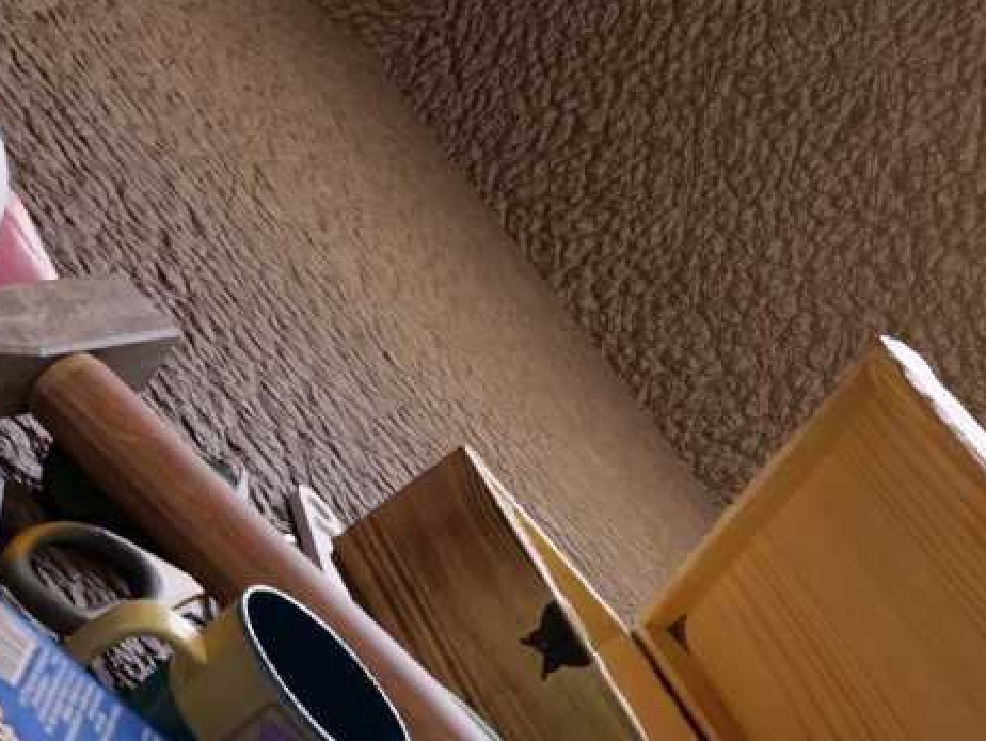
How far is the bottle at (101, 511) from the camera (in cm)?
90.3
